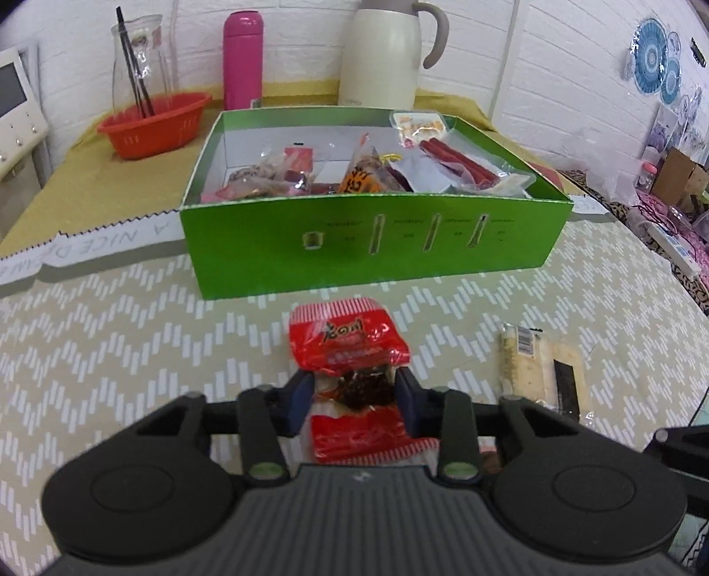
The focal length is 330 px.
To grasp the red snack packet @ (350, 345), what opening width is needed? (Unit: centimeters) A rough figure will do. roughly 5 cm
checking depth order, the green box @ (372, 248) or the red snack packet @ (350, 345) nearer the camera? The red snack packet is closer to the camera.
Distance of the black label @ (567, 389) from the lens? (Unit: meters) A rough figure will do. Roughly 0.16 m.
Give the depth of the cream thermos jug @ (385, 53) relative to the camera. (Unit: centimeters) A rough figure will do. Close to 40 cm.
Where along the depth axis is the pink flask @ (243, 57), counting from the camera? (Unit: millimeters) Estimated at 367 mm.
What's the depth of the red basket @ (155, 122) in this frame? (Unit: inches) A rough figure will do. 12 in or so.
